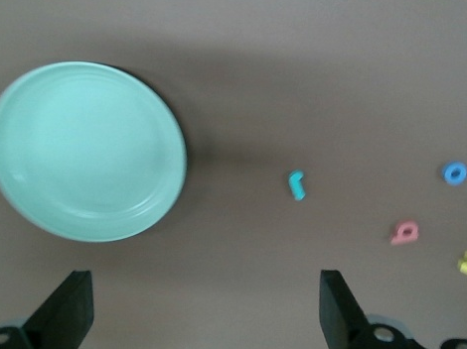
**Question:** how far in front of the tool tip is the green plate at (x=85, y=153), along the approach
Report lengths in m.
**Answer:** Approx. 0.252 metres

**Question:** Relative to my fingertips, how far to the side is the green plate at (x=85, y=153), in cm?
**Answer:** 14.7 centimetres to the left

